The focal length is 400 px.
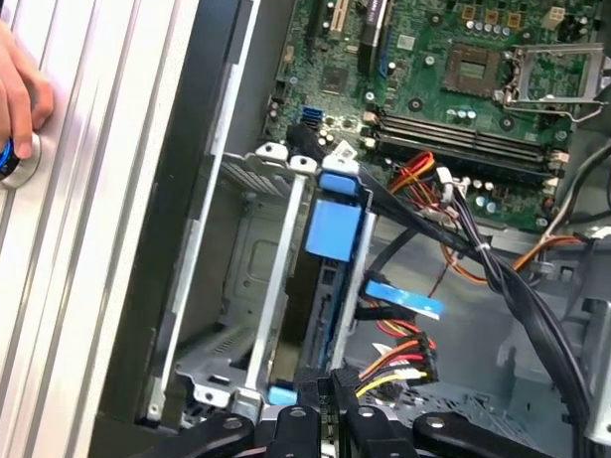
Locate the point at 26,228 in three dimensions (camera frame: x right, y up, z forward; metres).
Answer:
(-0.267, 0.001, 0.370)

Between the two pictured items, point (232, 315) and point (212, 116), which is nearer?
point (212, 116)

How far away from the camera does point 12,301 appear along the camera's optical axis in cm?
36.6

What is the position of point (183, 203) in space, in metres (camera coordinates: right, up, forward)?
(-0.055, 0.012, 0.178)

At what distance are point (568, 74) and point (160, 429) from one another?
1.254 feet

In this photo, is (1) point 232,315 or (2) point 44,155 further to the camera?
(2) point 44,155

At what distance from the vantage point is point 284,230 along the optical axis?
19.4 cm

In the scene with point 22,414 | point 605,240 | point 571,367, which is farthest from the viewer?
point 22,414

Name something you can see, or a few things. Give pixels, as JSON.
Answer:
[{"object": "disk wire", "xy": [394, 366]}]

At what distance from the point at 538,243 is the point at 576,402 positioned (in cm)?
14.1

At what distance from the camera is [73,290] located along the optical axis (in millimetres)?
363

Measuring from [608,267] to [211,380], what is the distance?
0.784 ft

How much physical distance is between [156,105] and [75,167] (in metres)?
0.10

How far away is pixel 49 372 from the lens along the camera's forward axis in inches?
14.13

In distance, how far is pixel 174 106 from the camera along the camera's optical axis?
0.592 feet

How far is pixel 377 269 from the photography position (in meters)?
0.30

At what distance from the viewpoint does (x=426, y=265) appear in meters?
0.34

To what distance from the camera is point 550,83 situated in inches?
12.66
